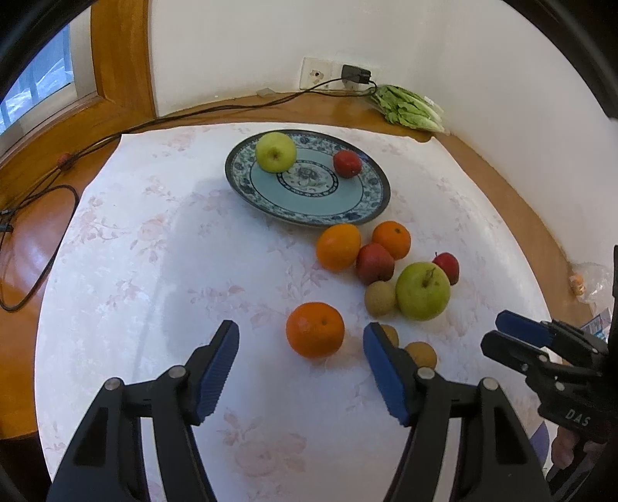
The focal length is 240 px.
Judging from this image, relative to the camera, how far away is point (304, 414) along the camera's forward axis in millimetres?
126

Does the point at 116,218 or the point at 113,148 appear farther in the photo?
the point at 113,148

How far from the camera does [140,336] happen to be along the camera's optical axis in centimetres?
13.3

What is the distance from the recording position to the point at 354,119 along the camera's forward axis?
0.399 meters

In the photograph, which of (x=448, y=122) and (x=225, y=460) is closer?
(x=225, y=460)

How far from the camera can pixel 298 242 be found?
198mm

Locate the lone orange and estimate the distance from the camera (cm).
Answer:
(315,329), 12.7 cm

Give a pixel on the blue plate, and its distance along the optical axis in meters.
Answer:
(359, 209), 0.223 meters

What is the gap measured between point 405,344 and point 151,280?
0.201 meters

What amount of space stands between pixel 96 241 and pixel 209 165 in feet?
0.490

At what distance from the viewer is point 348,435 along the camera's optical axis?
4.76 inches

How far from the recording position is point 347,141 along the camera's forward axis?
0.323 meters

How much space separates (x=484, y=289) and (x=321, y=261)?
196mm

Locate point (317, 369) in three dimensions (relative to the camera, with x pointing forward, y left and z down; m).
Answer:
(0.144, -0.012, 0.069)

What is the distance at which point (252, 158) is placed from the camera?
24.5 cm

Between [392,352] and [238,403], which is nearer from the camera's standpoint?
[392,352]

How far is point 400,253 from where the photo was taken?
18.6 cm

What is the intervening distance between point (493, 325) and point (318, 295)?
7.67 inches

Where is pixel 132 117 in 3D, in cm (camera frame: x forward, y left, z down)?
(28.2, 29.5, -25.9)
